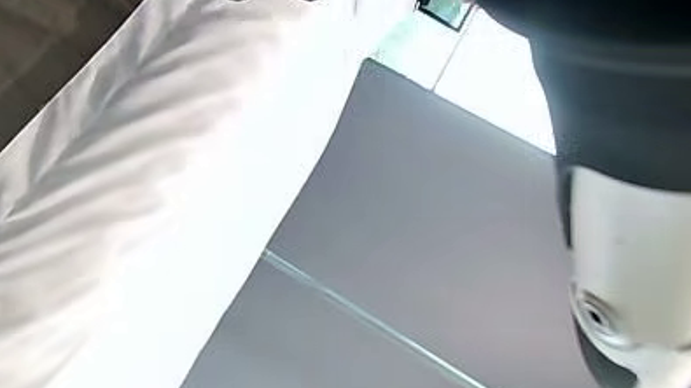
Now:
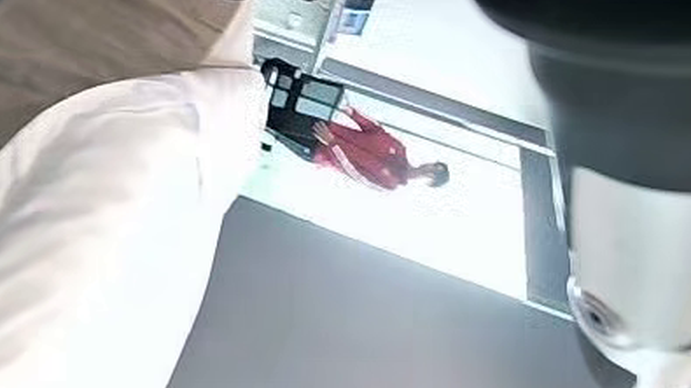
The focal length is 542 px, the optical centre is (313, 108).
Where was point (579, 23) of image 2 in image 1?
on the gripper
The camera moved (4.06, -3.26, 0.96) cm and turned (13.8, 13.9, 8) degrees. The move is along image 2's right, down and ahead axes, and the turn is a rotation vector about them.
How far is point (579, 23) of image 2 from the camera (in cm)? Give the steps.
Same point in image 1: it moves with the camera, so can't triangulate
Estimated depth ≈ 6.1 cm
